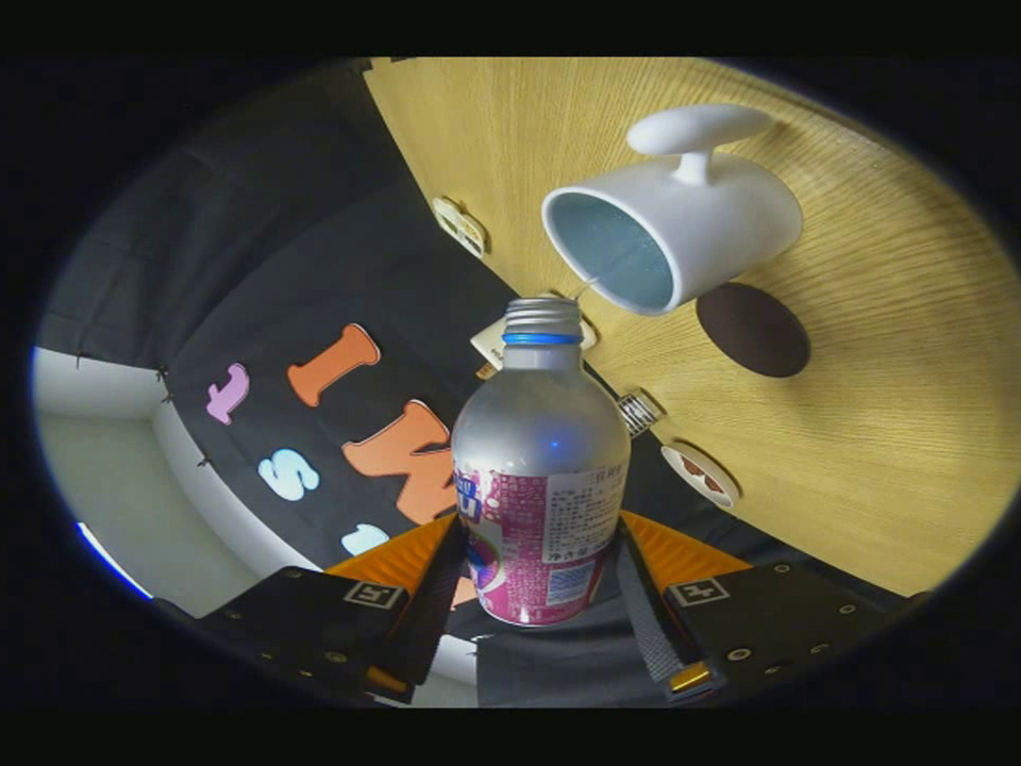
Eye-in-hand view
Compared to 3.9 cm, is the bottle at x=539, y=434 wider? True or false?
true
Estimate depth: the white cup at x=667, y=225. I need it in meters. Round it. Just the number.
0.10
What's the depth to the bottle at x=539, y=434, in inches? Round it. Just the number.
4
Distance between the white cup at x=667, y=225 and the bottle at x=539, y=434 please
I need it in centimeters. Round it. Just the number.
9
